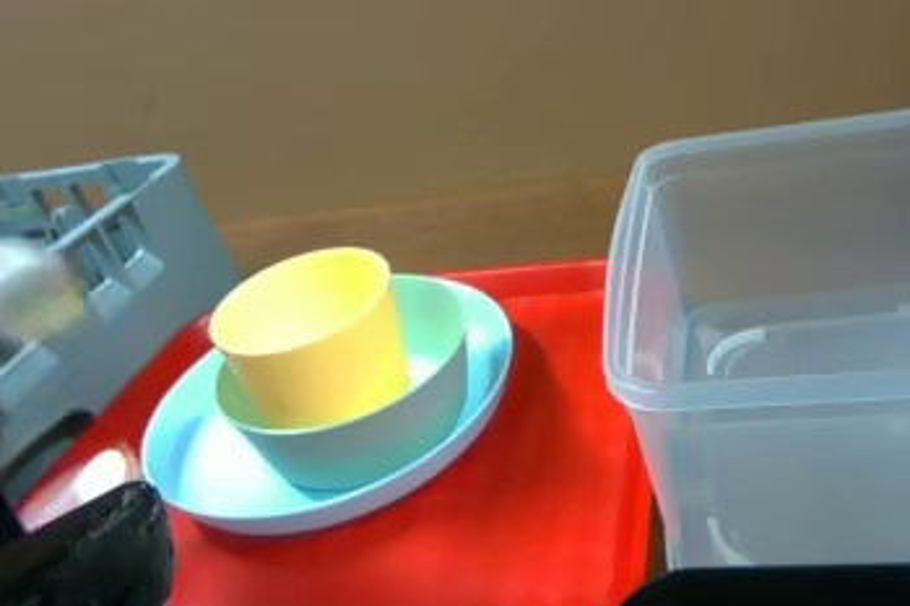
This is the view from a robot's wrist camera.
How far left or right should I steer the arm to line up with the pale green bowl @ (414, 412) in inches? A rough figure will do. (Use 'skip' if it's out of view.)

left 3 inches

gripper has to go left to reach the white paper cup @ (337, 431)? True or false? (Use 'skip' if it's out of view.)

skip

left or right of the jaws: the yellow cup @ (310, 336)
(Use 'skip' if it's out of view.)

left

